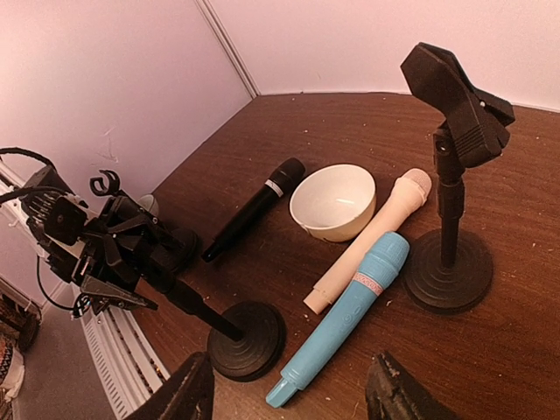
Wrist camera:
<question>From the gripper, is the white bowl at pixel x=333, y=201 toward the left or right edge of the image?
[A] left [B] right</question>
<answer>B</answer>
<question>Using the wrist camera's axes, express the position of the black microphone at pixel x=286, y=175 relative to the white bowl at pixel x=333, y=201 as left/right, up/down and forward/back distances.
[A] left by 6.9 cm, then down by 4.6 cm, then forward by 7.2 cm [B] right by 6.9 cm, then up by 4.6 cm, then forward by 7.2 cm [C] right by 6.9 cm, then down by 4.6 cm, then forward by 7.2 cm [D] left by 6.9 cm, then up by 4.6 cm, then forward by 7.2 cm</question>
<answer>D</answer>
